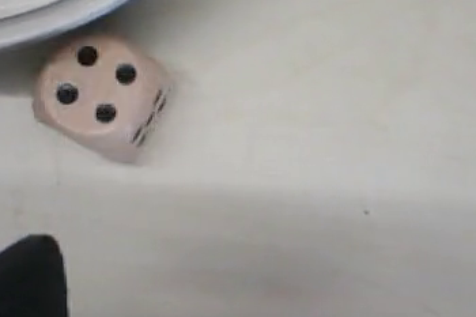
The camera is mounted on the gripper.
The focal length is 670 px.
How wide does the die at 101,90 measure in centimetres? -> About 3.4cm, judging by the image.
